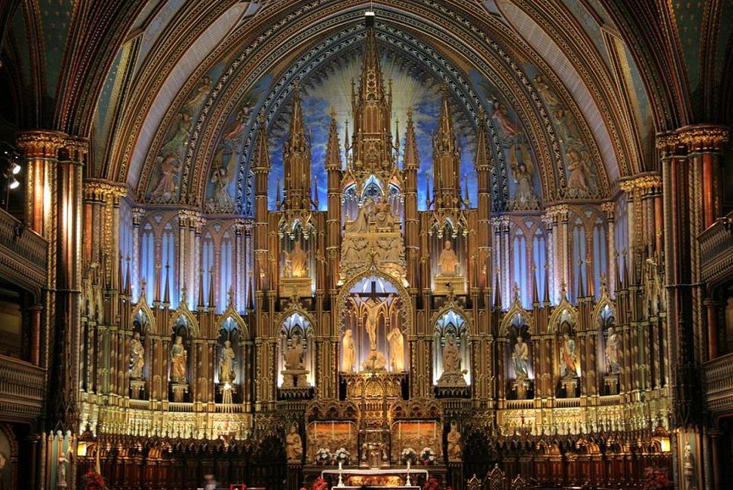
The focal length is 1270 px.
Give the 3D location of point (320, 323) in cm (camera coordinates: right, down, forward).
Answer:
(-166, 283, 4606)

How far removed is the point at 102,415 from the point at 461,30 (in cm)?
2012

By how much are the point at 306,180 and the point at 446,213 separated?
17.7 ft

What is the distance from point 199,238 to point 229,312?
10.5 feet

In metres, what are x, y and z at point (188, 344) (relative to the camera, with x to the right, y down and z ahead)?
(-6.43, 3.60, 45.96)

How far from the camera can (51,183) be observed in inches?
1418

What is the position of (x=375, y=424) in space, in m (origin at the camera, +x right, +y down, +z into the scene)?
(0.31, 6.35, 45.05)

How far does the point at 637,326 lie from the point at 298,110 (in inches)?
622

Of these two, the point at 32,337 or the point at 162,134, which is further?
the point at 162,134

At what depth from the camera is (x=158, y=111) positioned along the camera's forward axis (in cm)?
4570

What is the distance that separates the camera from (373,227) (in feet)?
154

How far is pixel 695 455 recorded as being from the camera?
34.0 metres

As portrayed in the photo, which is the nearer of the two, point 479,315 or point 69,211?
point 69,211

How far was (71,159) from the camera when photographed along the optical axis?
1460 inches

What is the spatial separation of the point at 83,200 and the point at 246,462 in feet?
36.9

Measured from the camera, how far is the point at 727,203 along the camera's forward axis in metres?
37.8

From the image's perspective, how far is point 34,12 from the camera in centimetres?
3490

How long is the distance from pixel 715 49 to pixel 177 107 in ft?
66.8

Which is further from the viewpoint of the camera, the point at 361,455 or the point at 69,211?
the point at 361,455

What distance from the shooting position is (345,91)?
50.9 metres

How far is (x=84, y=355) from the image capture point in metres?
38.7
